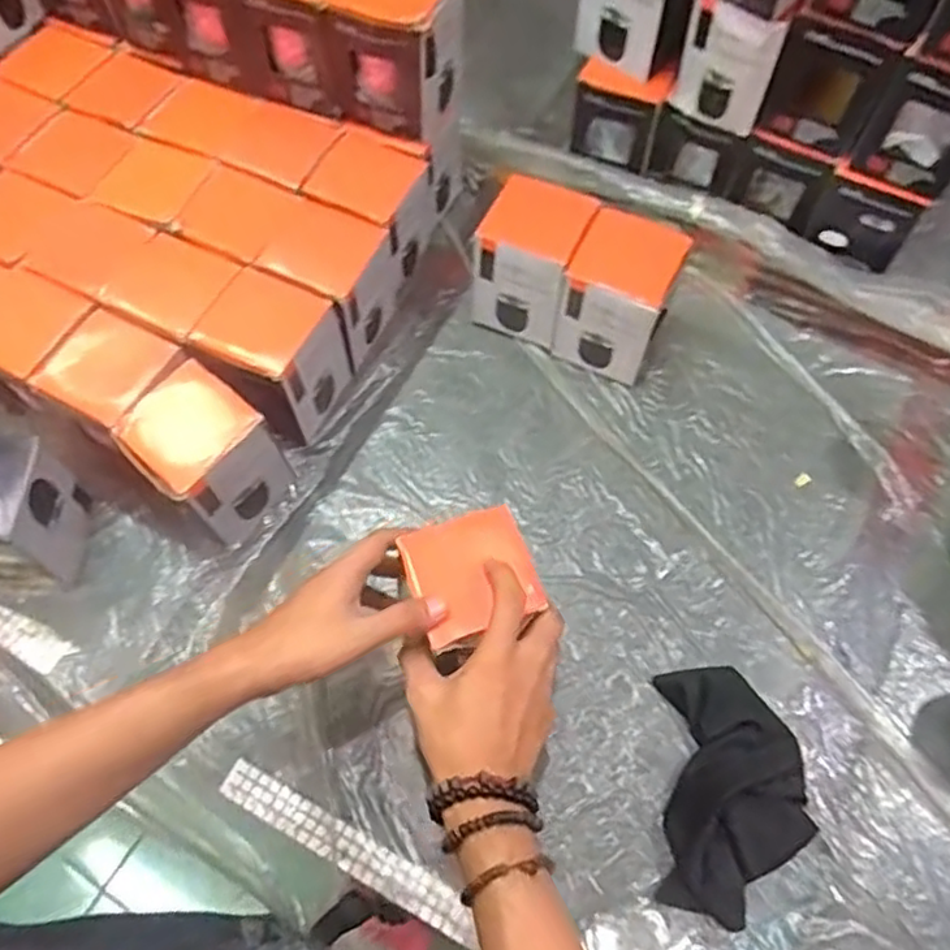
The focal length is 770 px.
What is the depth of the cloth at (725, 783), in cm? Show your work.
Edge pixels: (730, 666), (732, 931)
Real span ≈ 20.3 cm
Span in the image = √((732 − 730)² + (931 − 666)²) = 265 px
Depth = focal length × real span ÷ span in the image = 770 × 20.3 ÷ 265 = 59.0 cm
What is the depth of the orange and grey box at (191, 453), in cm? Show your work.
Edge pixels: (144, 395), (272, 508)
Real span ≈ 14.8 cm
Span in the image = √((272 − 144)² + (508 − 395)²) = 171 px
Depth = focal length × real span ÷ span in the image = 770 × 14.8 ÷ 171 = 66.6 cm
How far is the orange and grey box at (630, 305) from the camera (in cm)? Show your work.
Edge pixels: (647, 218), (583, 368)
Real span ≈ 15.4 cm
Span in the image = √((647 − 583)² + (368 − 218)²) = 163 px
Depth = focal length × real span ÷ span in the image = 770 × 15.4 ÷ 163 = 72.7 cm
